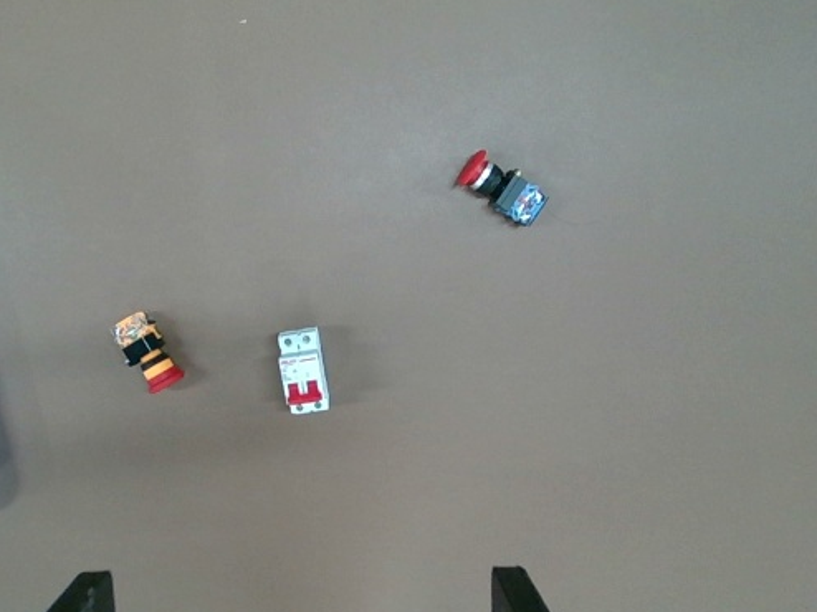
Prompt: How far is it from the fingertips to the white circuit breaker?
1) 41.7 centimeters
2) 20.4 centimeters
Response: 1)

